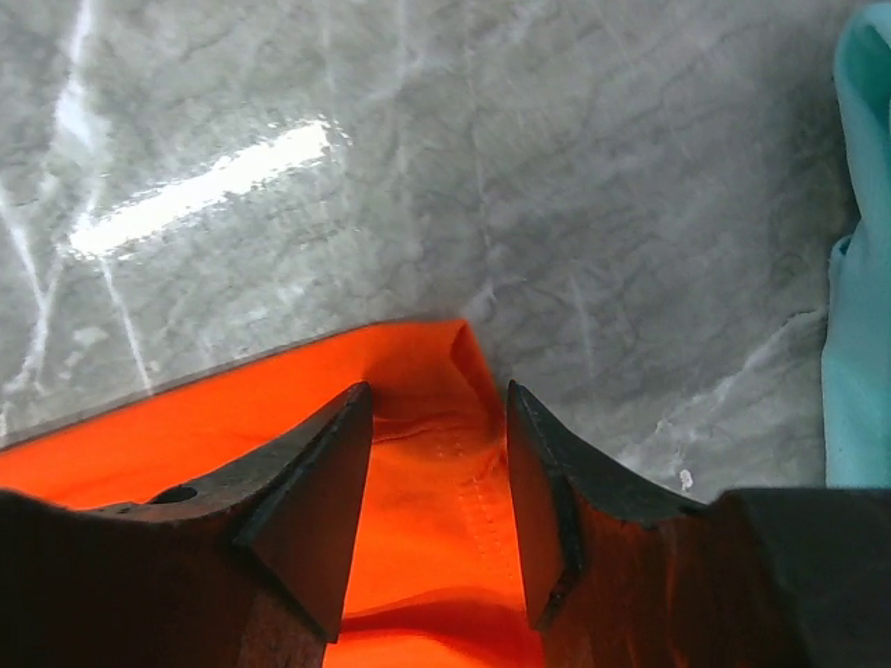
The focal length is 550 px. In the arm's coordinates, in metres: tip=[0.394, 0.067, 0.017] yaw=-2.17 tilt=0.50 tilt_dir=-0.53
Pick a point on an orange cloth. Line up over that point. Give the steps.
Orange cloth: pixel (435, 594)
Where the gripper would land: (437, 399)
Offset right in the image ≈ -0.002 m
Offset up in the image ≈ -0.074 m
Image right, in the arm's axes = (cos(yaw), sin(yaw)) = (cos(-2.17), sin(-2.17)) = (-0.564, -0.826)
Image up, in the arm's axes = (-sin(yaw), cos(yaw)) = (0.826, -0.564)
Move = offset right * image right + offset up * image up = -0.002 * (-0.564, -0.826) + (-0.074) * (0.826, -0.564) = (-0.060, 0.043) m
New position = tip + move = (0.394, 0.067) + (-0.060, 0.043) = (0.334, 0.110) m
Distance to move = sqrt((-0.060)^2 + 0.043^2) = 0.074 m
Lined up before the move (within 0.02 m)? 0.074 >= 0.02, so no
